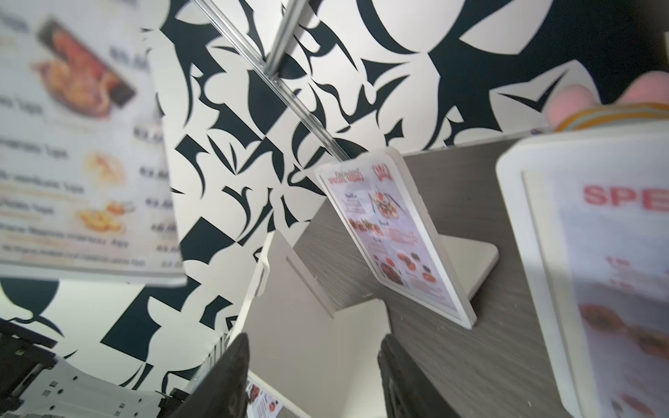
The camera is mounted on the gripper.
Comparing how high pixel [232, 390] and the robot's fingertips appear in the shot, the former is lower.
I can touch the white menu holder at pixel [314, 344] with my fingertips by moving 1.2 centimeters to the left, 20.5 centimeters down and 14.5 centimeters forward.
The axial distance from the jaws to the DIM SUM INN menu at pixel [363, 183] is 18.4 centimeters.
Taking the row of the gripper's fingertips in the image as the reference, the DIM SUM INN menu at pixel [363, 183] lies above it.
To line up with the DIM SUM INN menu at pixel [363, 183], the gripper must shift right.
